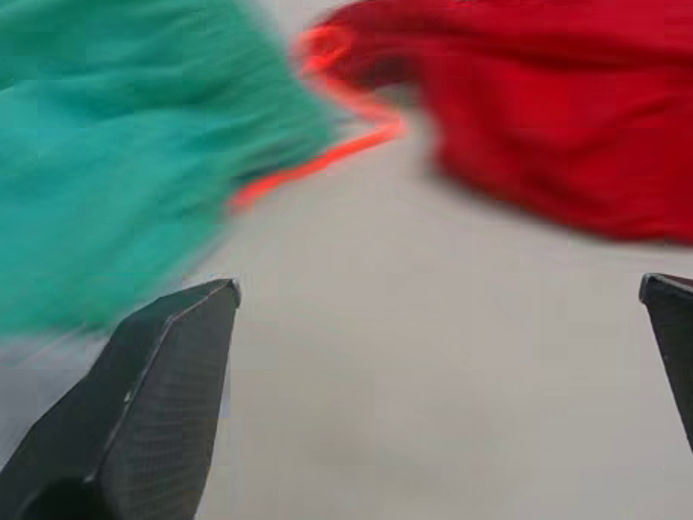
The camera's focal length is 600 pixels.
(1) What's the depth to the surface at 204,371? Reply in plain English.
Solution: The surface at 204,371 sits 3.3 in from the camera.
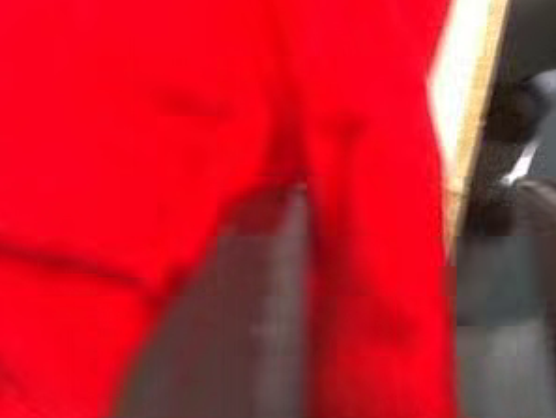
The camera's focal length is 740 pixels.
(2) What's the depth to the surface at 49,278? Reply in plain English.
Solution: The surface at 49,278 sits 3.7 in from the camera.
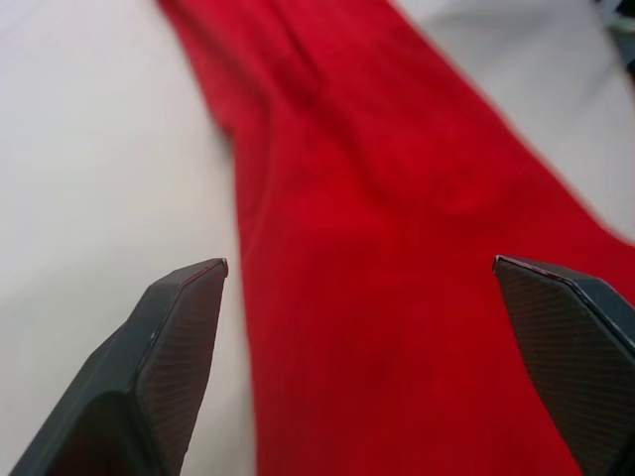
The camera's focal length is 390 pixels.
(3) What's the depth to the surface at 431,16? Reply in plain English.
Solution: The surface at 431,16 sits 9.8 in from the camera.
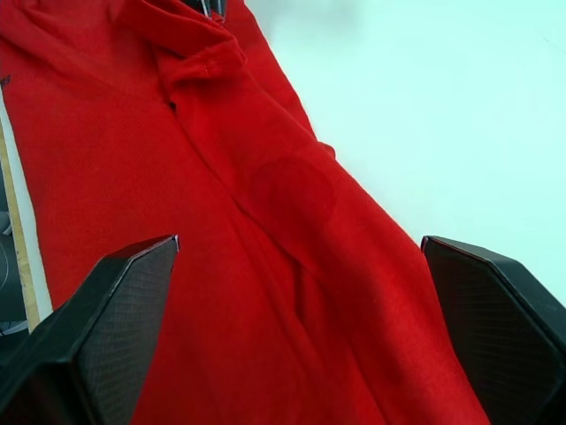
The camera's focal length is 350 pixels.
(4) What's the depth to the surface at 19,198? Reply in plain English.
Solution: The surface at 19,198 sits 5.8 in from the camera.
